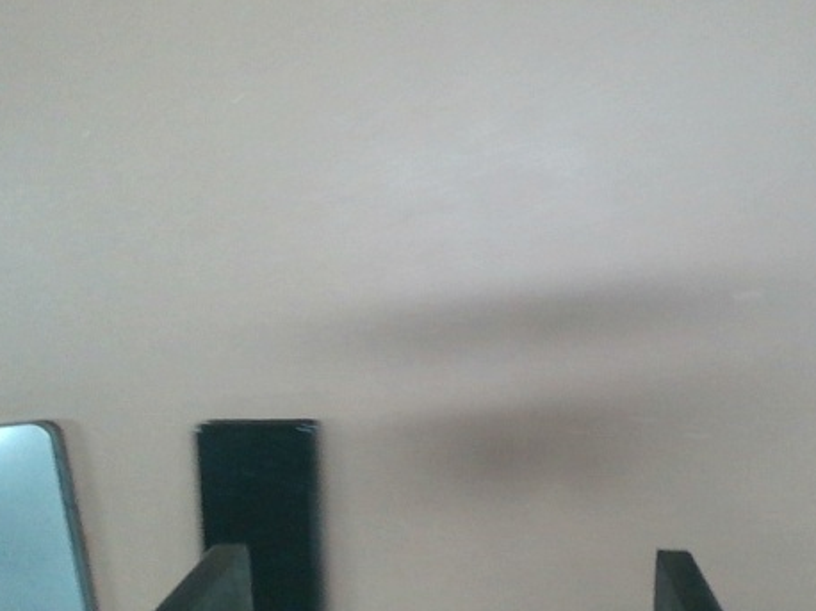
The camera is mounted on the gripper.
Prompt: quick check: the phone @ (2, 553) left or right of the tool tip
Answer in a sentence.
Response: With the gripper as reference, the phone @ (2, 553) sits to the left.

Prompt: please estimate depth for the phone @ (2, 553)
Roughly is fine. Answer in a sentence.
Response: The phone @ (2, 553) is at a depth of 405 mm.

